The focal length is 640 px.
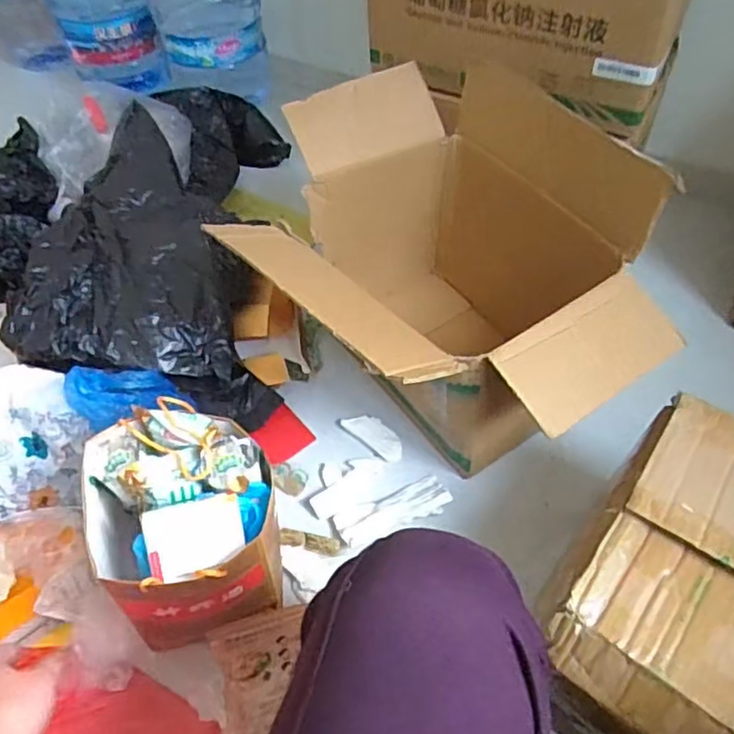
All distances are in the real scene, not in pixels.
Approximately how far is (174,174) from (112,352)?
0.391m

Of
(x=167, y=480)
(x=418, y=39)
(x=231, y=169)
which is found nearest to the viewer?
(x=167, y=480)

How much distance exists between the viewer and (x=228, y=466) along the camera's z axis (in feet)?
2.291

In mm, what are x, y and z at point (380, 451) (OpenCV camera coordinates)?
(21, 132, 1006)

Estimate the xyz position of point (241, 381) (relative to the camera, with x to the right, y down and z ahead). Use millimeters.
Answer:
(-196, 22, 1003)

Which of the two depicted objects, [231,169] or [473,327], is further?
[231,169]

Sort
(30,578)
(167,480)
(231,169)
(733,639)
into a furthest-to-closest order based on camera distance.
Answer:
(231,169)
(30,578)
(167,480)
(733,639)

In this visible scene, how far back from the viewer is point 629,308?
80.0cm

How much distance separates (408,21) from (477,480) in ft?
2.526

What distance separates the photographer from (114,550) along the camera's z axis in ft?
2.472

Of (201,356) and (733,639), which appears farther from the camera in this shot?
(201,356)

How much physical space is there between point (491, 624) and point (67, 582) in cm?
67.9

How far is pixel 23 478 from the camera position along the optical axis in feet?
2.937

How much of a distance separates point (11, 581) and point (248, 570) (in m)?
0.377

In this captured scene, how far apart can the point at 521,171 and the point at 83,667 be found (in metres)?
0.910

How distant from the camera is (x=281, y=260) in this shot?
80.3 cm

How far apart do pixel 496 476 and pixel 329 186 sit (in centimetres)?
50.8

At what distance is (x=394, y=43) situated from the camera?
3.686ft

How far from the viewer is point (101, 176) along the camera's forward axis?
1.210 m

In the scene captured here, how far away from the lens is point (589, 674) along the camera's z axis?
587 millimetres

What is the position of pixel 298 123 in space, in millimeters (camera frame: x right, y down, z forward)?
(-104, -368, 969)

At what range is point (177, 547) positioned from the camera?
656 millimetres

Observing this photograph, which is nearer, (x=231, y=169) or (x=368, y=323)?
(x=368, y=323)
